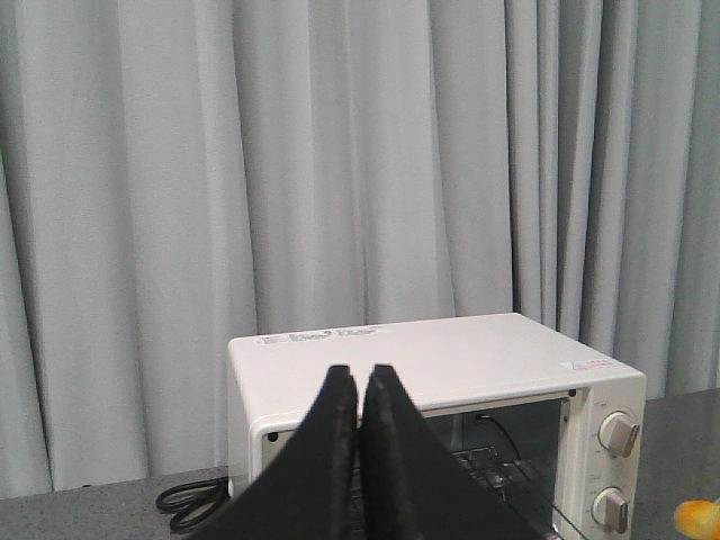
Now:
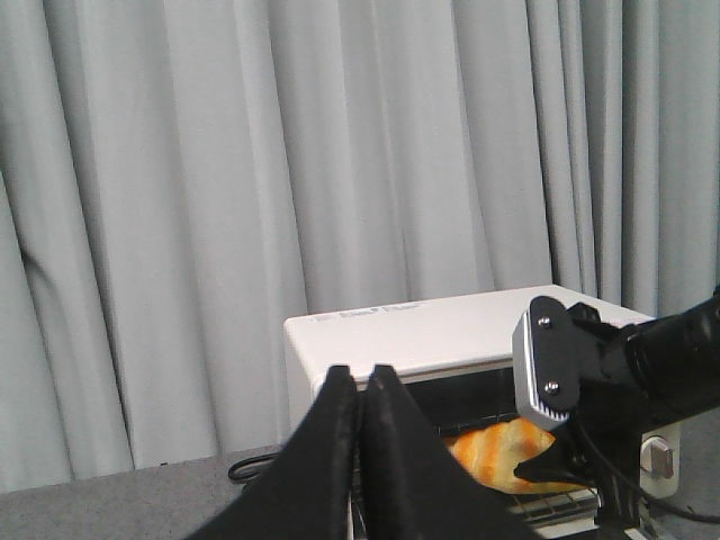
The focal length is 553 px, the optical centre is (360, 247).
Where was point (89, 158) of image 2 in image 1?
[18, 146]
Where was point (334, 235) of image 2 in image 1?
[290, 246]
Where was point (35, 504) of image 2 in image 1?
out of view
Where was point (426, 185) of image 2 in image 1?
[391, 198]
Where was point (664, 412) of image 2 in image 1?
moved
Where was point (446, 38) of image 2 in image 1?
[420, 46]
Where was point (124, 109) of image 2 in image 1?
[61, 95]
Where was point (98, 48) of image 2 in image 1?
[34, 26]
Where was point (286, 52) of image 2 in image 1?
[248, 45]
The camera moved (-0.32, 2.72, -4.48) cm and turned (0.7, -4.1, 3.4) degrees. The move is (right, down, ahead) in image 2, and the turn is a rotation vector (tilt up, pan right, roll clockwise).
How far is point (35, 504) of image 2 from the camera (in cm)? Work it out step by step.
In image 1: out of view, so can't triangulate
Depth: about 64.9 cm
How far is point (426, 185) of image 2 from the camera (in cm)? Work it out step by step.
In image 1: (391, 198)
Lens distortion: small
Corrected for the turn = (391, 198) rotated by (-0.7, 4.1, -3.4) degrees = (428, 202)
Parallax in y = 202 - 185 = 17 px
Pixels from centre = 202 - 247 = -45 px
Depth = (focal length * move down - pixels from centre * move ahead) / parallax = (553 * 2.72 - (-45) * (-4.48)) / 17 = (1504.16 - 201.6) / 17 = 1302.56 / 17 = 76.6 cm
